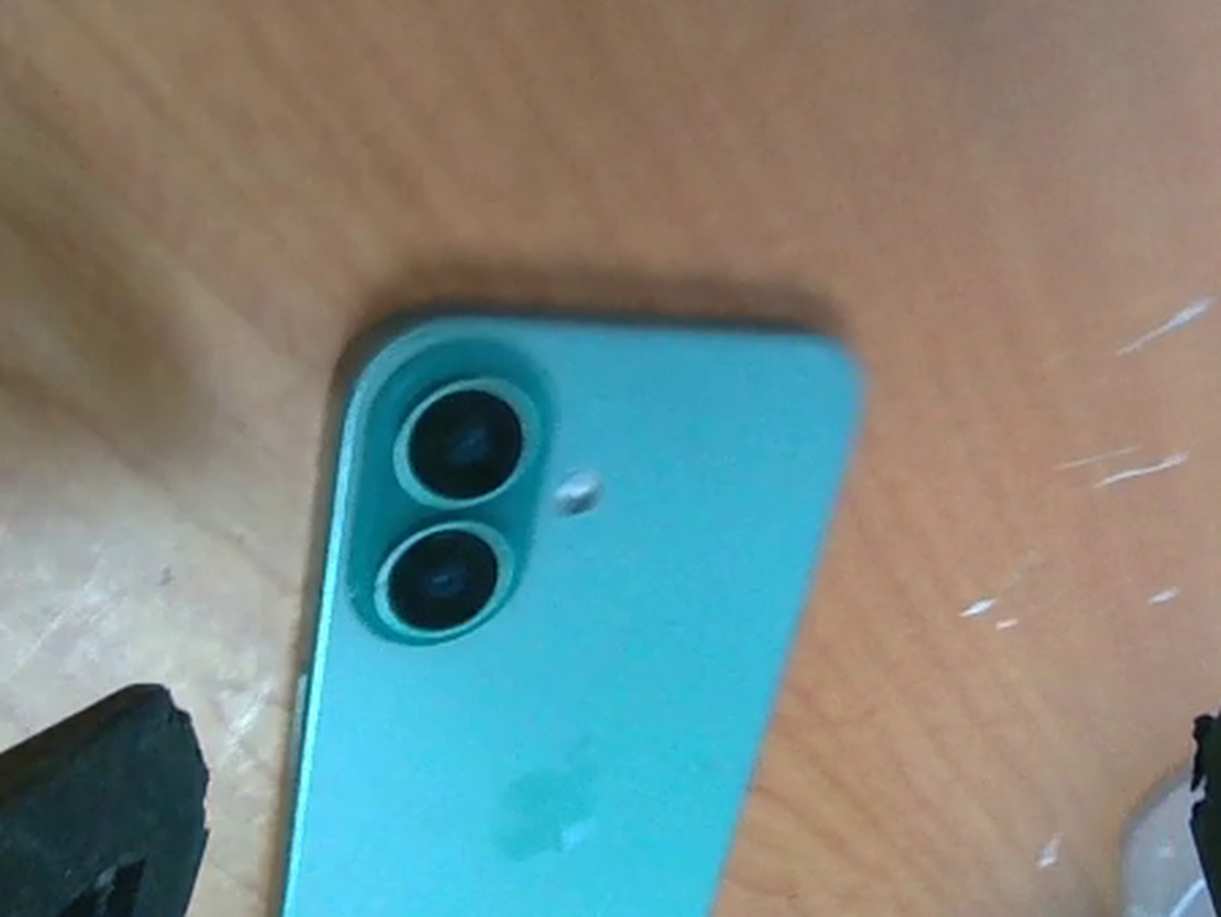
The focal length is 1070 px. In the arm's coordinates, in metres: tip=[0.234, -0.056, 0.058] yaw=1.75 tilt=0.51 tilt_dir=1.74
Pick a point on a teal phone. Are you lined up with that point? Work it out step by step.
Teal phone: at (573, 522)
Going straight down, the gripper lands at: (515, 506)
Error right in the picture ~ 0.008 m
Error up in the picture ~ -0.007 m
Picture right, in the arm's axes = (cos(yaw), sin(yaw)) = (cos(1.75), sin(1.75)) = (-0.178, 0.984)
Picture up, in the arm's axes = (-sin(yaw), cos(yaw)) = (-0.984, -0.178)
Move = error right * picture right + error up * picture up = 0.008 * (-0.178, 0.984) + (-0.007) * (-0.984, -0.178) = (0.005, 0.009) m
Target = tip + move = (0.234, -0.056) + (0.005, 0.009) = (0.239, -0.047) m
Length of the move = sqrt(0.005**2 + 0.009**2) = 0.010 m
Lined up (within 0.02 m)? 0.010 < 0.02, so yes
